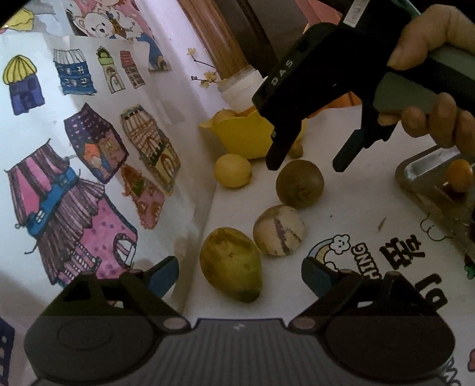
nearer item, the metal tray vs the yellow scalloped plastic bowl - the metal tray
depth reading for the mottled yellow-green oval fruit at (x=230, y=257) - 166 millimeters
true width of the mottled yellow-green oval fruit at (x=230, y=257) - 56 millimeters
